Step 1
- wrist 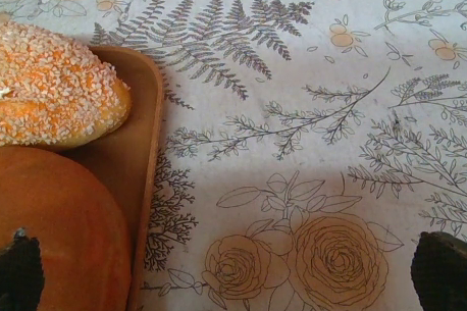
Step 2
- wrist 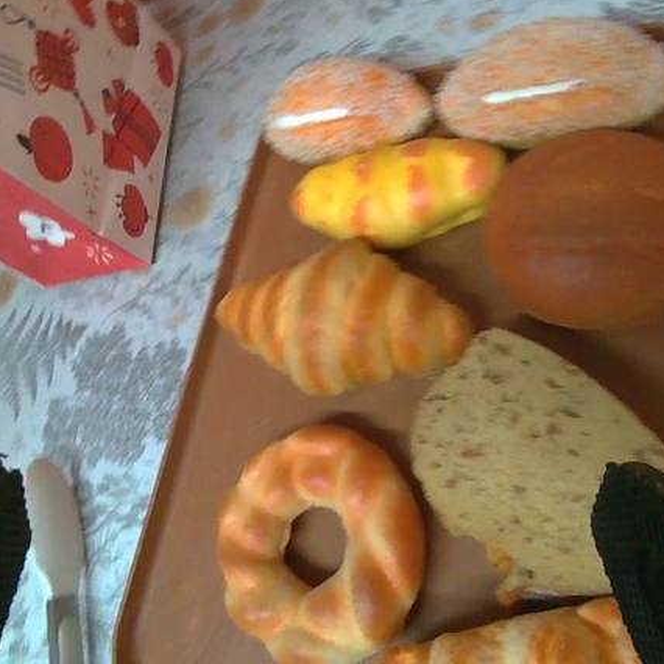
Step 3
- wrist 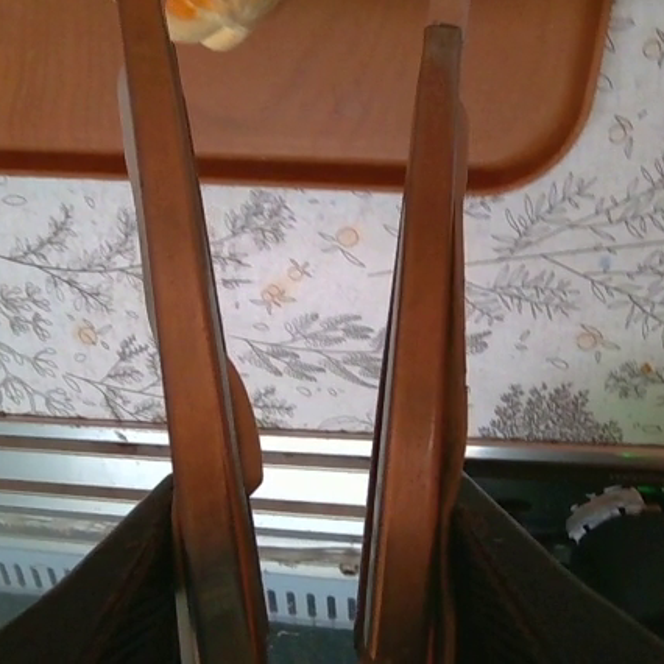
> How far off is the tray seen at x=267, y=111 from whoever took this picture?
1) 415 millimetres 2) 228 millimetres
2
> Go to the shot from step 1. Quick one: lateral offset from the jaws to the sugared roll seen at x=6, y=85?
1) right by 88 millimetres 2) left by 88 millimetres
2
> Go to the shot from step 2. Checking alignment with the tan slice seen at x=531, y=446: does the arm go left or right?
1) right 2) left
1
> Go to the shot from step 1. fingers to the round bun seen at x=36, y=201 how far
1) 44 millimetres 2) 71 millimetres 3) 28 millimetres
2
